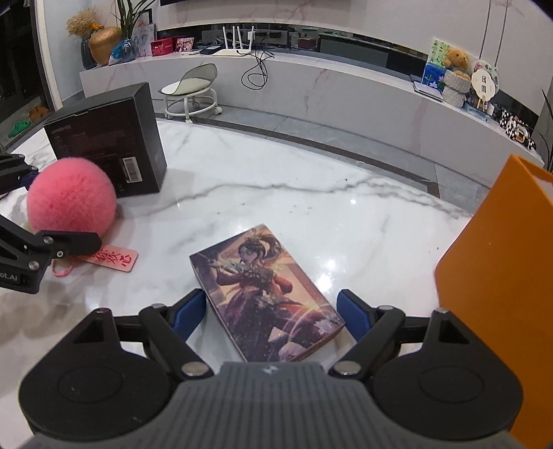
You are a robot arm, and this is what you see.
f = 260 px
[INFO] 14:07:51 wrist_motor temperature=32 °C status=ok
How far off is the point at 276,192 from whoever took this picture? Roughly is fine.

24 cm.

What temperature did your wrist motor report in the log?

32 °C

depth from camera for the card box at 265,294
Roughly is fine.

14 cm.

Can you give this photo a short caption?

An illustrated box lies on a white marbled tabletop in front of a robot gripper.

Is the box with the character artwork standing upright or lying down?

It is lying down on the tabletop.

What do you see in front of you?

I see a box with fantasy-style character art on a white marbled surface, with black gripper fingers in front of it, another black gripper by a fuzzy pinkish-red ball on the left, a black box behind that and an orange-brown object on the right.

